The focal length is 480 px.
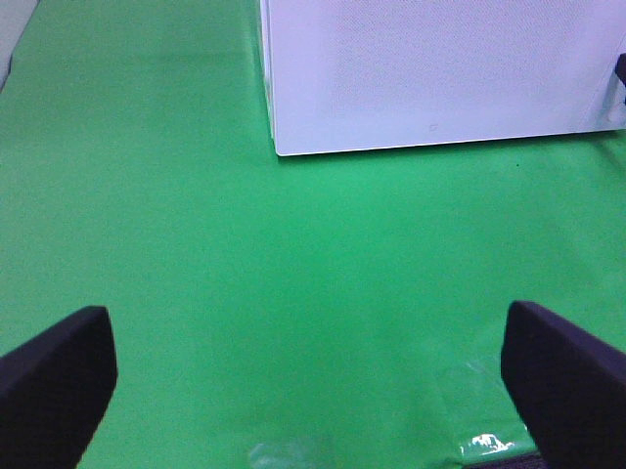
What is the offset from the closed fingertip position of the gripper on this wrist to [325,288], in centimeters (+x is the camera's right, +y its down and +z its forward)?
(1.3, 3.7, 31.8)

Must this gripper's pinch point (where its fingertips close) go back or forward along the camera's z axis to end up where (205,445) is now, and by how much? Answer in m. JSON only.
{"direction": "forward", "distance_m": 0.226}

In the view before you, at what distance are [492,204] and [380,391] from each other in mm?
242

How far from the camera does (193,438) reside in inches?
13.82

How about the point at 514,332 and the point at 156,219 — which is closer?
the point at 514,332

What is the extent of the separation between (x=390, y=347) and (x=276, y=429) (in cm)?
11.2

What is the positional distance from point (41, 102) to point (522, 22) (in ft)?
1.922

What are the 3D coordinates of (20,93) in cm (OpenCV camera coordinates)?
(-39.2, -16.2, 65.6)

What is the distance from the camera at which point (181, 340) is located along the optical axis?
0.404 meters

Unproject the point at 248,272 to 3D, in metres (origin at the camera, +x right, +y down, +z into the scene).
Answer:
(-0.058, 0.055, 0.452)

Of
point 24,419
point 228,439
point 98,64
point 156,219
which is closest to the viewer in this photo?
point 24,419

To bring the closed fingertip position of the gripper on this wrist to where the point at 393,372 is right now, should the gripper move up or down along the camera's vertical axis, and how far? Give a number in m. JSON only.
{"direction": "down", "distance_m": 0.095}

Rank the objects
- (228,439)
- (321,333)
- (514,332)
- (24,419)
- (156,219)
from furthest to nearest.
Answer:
1. (156,219)
2. (321,333)
3. (228,439)
4. (514,332)
5. (24,419)

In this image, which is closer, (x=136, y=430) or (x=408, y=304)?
(x=136, y=430)

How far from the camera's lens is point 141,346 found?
15.75 inches

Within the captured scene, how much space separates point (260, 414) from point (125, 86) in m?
0.496

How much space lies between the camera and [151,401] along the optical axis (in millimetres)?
370

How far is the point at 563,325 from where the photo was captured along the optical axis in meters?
0.103

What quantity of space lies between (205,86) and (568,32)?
440 millimetres

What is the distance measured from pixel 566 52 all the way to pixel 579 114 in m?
0.096

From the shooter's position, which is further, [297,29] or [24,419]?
[297,29]

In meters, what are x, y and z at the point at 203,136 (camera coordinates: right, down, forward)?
(-0.131, -0.094, 0.592)

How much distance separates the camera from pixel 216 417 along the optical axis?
0.361 m

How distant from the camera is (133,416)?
36.2 cm

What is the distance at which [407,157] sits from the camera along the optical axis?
1.839 ft

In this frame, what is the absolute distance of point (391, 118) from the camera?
1.704 ft

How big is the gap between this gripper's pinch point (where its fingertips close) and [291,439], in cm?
26.4
